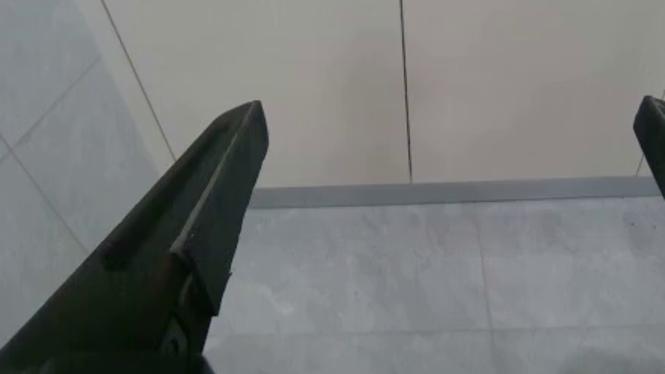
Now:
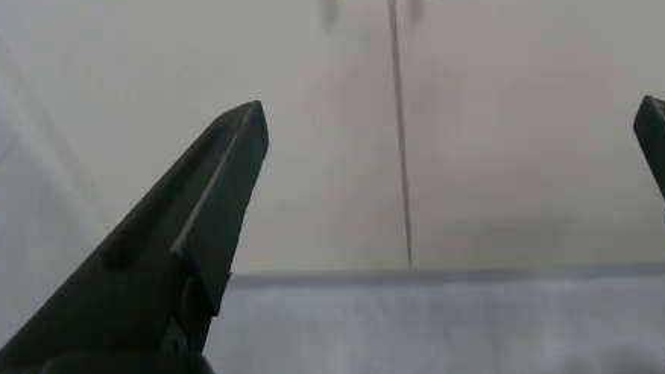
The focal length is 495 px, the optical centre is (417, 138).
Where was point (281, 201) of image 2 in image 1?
[305, 113]
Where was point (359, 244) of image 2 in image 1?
[367, 155]
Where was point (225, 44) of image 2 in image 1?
out of view
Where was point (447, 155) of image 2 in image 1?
[439, 72]
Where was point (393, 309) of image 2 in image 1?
[395, 223]
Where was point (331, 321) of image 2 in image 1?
[342, 232]
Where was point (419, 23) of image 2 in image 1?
out of view
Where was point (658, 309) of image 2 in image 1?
[619, 222]
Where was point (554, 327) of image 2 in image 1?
[531, 236]
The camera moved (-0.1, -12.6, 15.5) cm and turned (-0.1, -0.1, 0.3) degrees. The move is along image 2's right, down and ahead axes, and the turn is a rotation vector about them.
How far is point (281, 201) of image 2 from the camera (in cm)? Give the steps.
In image 1: (305, 113)
Lens distortion: small
Without the rotation = (305, 113) rotated by (0.1, 0.1, -0.3) degrees = (306, 113)
Shift in y = 113 − 201 = -88 px
Pixels from centre = 113 − 138 = -25 px
Depth = (focal length × move down − pixels from centre × move ahead) / shift = (495 × (-12.6) − (-25) × 15.5) / (-88) = (-6237 − (-387.5)) / (-88) = -5849.5 / (-88) = 66.5 cm
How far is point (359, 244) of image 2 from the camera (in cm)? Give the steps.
In image 1: (367, 155)
Lens distortion: small
Without the rotation = (367, 155) rotated by (0.1, 0.1, -0.3) degrees = (368, 154)
Shift in y = 154 − 244 = -90 px
Pixels from centre = 154 − 138 = 16 px
Depth = (focal length × move down − pixels from centre × move ahead) / shift = (495 × (-12.6) − 16 × 15.5) / (-90) = (-6237 − 248) / (-90) = -6485 / (-90) = 72.1 cm
